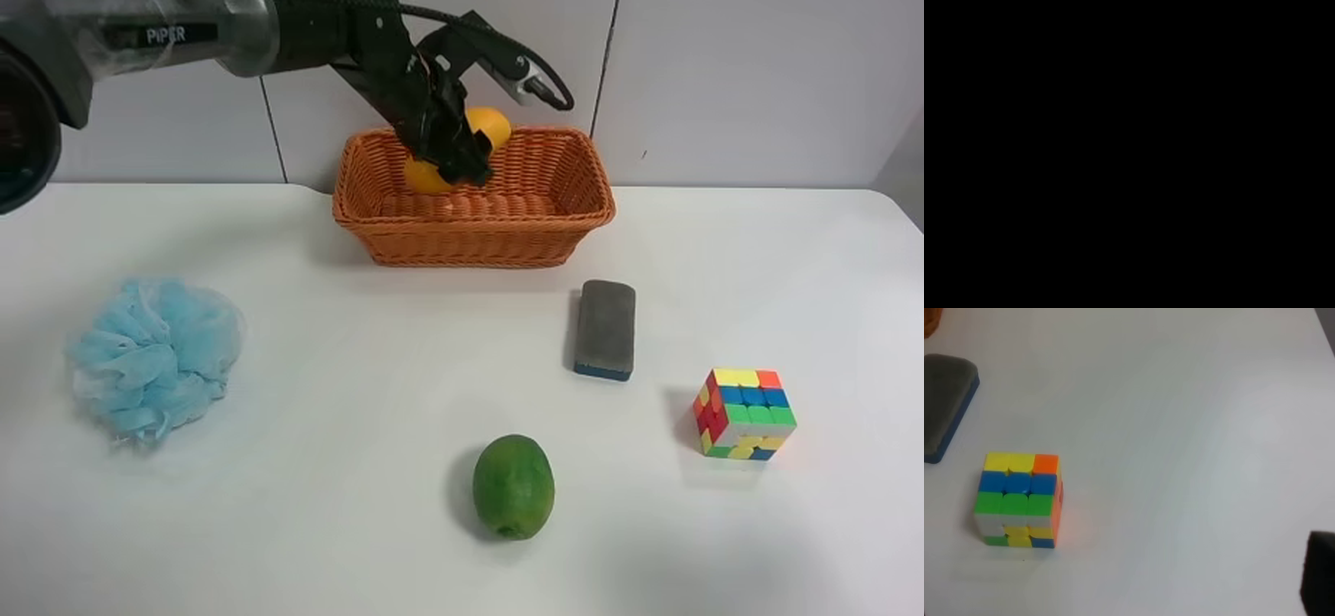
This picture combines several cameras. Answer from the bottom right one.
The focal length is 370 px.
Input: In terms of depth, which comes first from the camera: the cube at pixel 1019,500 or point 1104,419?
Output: Looks like the cube at pixel 1019,500.
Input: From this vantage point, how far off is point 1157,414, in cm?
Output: It's 39.6 centimeters away.
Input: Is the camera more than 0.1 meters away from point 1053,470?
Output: Yes
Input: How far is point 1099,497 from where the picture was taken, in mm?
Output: Somewhere near 348 millimeters.
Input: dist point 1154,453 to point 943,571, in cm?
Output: Close to 21.5 centimeters.
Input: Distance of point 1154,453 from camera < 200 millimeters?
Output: No
